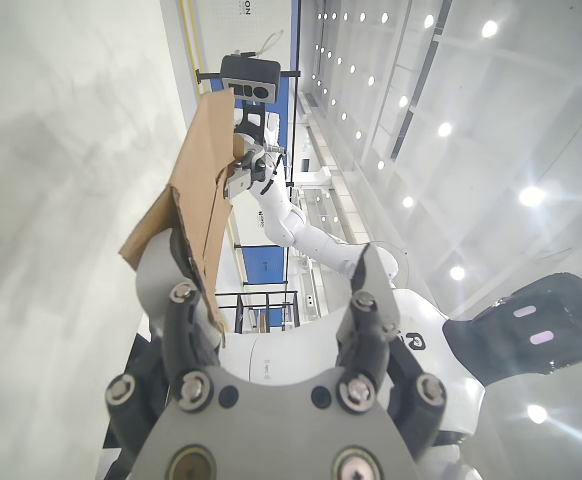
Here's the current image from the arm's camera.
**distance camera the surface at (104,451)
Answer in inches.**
20.4 in

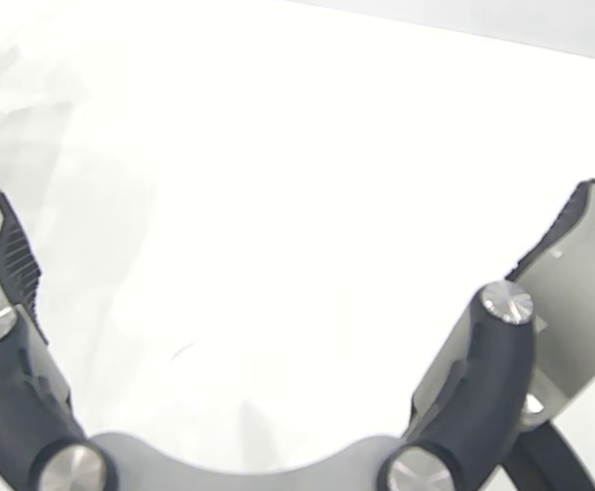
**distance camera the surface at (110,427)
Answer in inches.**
11.1 in

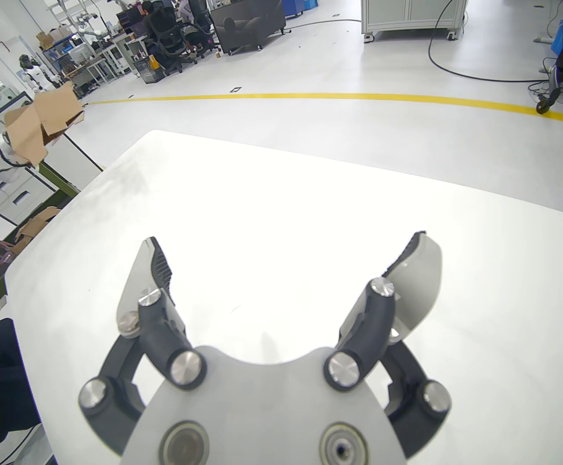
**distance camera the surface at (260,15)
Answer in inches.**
100.6 in

